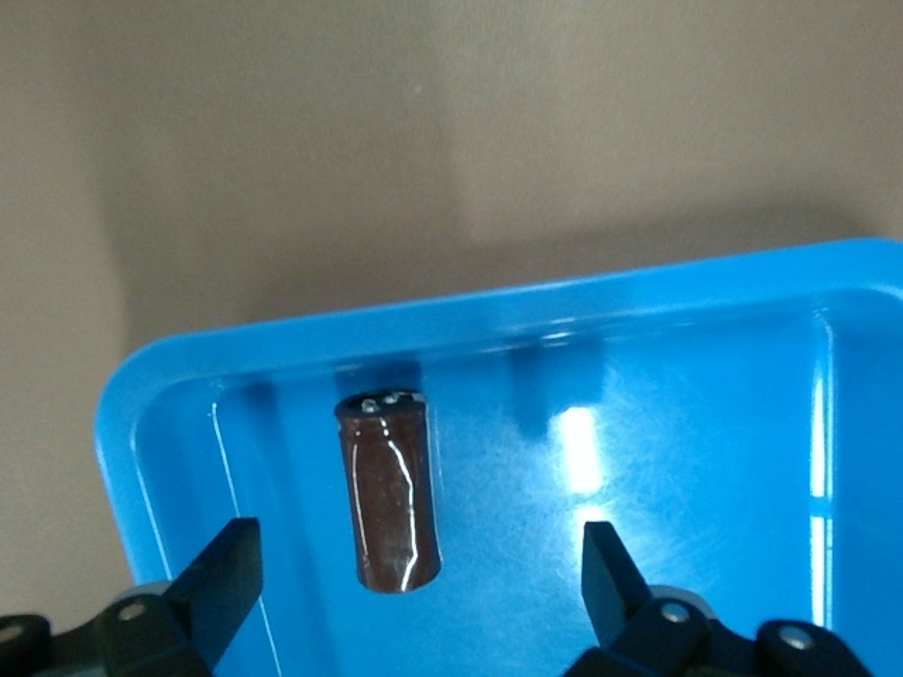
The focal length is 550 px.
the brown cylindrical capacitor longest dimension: 65 mm.
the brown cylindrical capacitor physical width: 26 mm.
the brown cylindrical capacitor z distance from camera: 168 mm.
